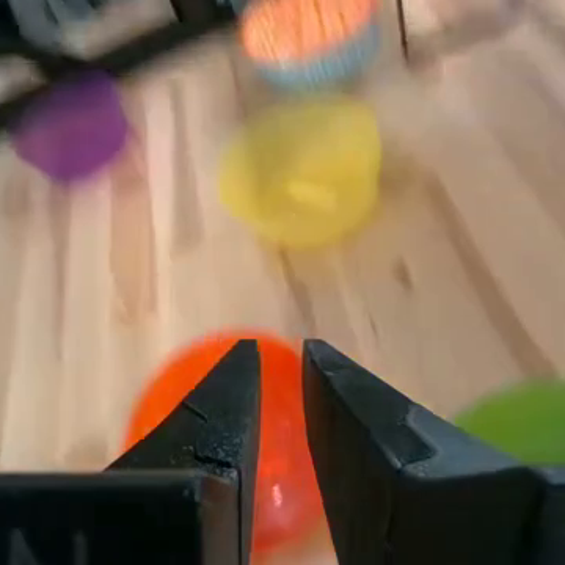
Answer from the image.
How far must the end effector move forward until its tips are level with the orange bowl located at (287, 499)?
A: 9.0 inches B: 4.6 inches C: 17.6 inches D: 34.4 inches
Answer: B
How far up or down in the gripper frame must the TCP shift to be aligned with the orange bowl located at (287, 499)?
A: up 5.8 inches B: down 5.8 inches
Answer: B
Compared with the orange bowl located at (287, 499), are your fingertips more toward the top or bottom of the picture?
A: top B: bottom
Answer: A
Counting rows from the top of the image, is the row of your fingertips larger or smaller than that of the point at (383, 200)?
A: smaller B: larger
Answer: B
